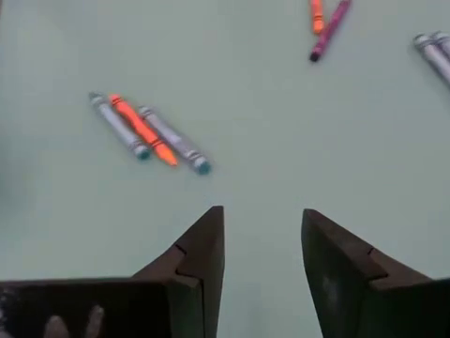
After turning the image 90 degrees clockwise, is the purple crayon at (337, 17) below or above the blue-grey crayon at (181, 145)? below
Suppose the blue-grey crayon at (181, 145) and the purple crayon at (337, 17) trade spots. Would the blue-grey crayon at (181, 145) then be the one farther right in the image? yes
